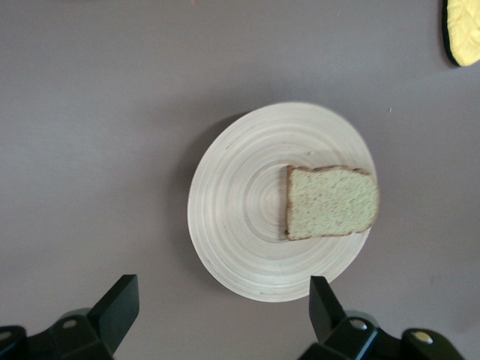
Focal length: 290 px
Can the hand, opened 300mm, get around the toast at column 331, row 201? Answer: yes
